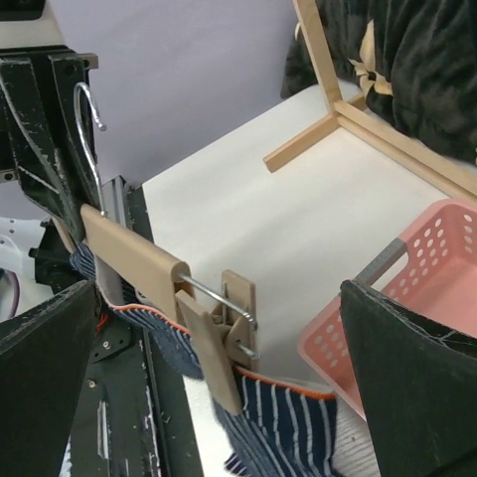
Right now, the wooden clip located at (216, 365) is 3.7 centimeters from the gripper tips.
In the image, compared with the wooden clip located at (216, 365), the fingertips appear higher.
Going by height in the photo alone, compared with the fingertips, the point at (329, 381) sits lower.
